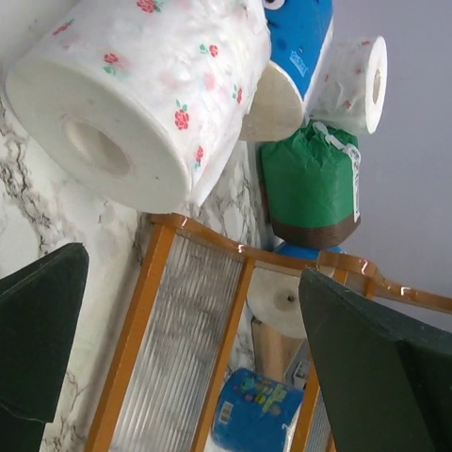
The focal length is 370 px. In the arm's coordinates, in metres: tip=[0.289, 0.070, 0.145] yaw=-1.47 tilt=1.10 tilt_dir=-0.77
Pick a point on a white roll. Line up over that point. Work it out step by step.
White roll: pixel (273, 298)
Spot straight below the gripper: (10, 230)
Gap right in the picture ≈ 0.296 m
Gap up in the picture ≈ -0.148 m
Picture right, in the arm's axes = (cos(yaw), sin(yaw)) = (cos(-1.47), sin(-1.47)) = (0.101, -0.995)
Picture up, in the arm's axes = (-sin(yaw), cos(yaw)) = (0.995, 0.101)
Move = gap right · picture right + gap up · picture up = 0.296 · (0.101, -0.995) + (-0.148) · (0.995, 0.101) = (-0.117, -0.309) m
Goal = tip + move = (0.289, 0.070) + (-0.117, -0.309) = (0.172, -0.239) m
Length of the move = √((-0.117)² + (-0.309)²) = 0.330 m
Lined up before the move (within 0.02 m)? 0.330 ≥ 0.02, so no
